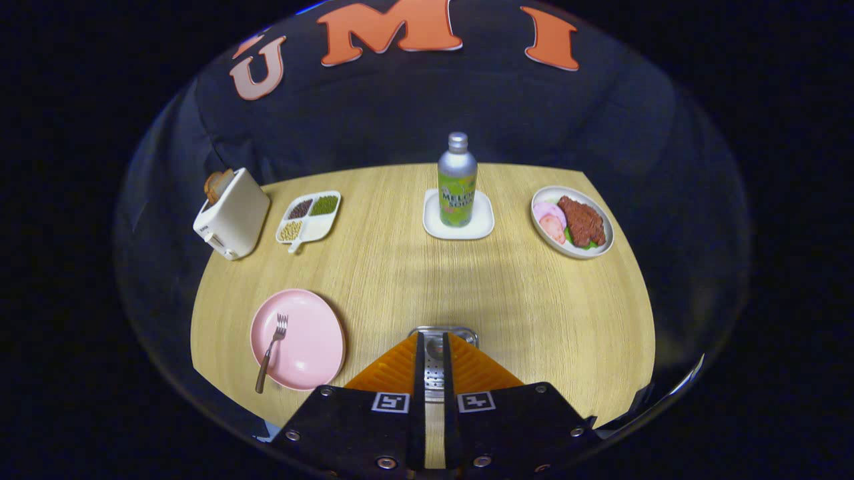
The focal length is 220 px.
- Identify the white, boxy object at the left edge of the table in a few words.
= A toaster with bread
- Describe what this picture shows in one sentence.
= A gripper faces a wooden table set with various food items and tableware, against a dark backdrop with large orange letters.
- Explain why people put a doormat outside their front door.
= It lets people wipe dirt and moisture off their shoes before going inside.
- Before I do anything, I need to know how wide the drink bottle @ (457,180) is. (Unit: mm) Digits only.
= 56
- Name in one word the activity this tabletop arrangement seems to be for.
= Dining
